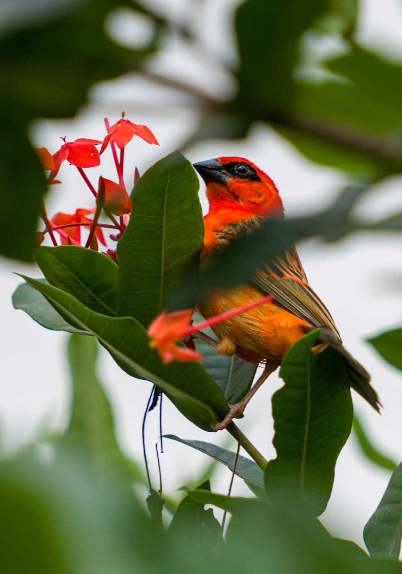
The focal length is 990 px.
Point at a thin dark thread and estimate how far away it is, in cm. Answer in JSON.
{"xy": [143, 439], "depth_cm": 38.4}
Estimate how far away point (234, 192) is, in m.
0.548
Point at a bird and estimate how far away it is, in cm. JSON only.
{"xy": [275, 278], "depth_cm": 47.8}
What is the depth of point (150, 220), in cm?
33.2
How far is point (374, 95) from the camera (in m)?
0.245
